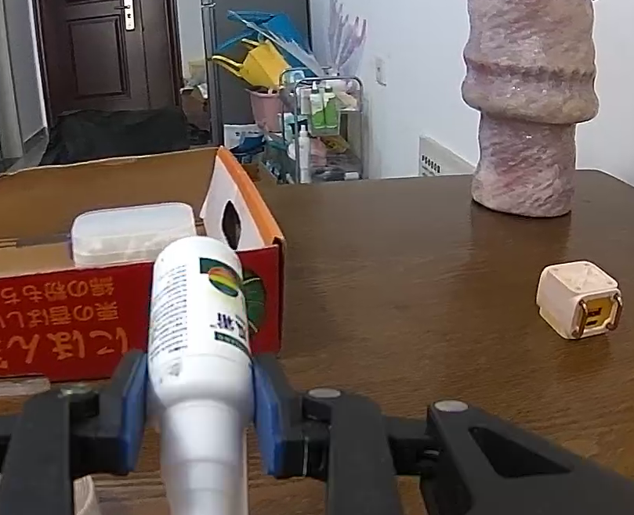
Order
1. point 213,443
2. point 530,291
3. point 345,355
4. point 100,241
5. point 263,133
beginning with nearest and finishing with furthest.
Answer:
1. point 213,443
2. point 100,241
3. point 345,355
4. point 530,291
5. point 263,133

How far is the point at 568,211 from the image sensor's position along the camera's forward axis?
1.763 feet

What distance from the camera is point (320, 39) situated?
257.7 centimetres

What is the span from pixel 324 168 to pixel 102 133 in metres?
0.79

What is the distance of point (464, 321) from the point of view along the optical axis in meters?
0.36

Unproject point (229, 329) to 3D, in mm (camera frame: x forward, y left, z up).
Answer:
(136, 20, -17)

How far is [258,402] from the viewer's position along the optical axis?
4.83 inches

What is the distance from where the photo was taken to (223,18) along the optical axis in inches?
108.62

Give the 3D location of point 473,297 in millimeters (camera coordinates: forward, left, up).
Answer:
(390, -108, -28)

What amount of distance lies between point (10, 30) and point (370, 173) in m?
2.95

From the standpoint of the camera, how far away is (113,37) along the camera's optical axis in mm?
4156

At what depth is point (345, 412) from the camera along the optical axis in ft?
0.31

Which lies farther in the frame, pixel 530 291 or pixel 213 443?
pixel 530 291

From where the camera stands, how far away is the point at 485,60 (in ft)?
1.60

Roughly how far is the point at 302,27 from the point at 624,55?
2.35 metres

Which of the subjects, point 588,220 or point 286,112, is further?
point 286,112

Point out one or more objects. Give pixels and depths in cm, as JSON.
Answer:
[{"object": "red-orange cardboard box", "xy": [10, 345], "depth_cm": 27.2}, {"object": "white lidded container", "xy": [132, 230], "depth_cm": 28.4}, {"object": "white bottle", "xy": [198, 345], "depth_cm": 12.9}]
